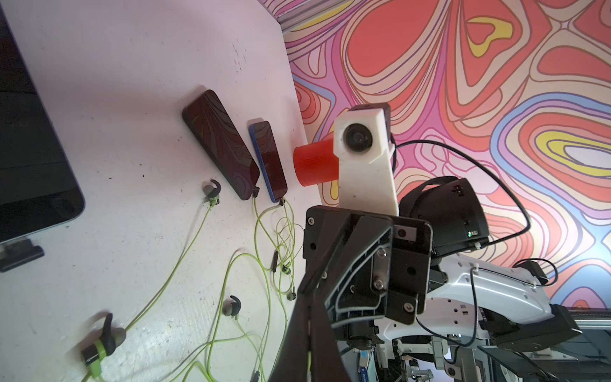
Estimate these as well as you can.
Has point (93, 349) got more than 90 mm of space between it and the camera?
yes
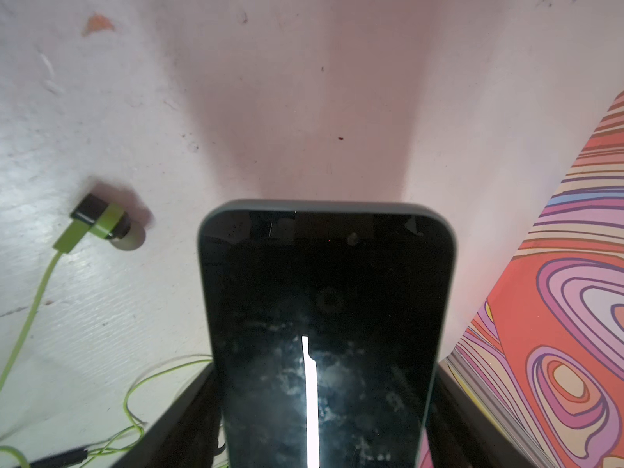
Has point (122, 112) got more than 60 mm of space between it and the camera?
yes
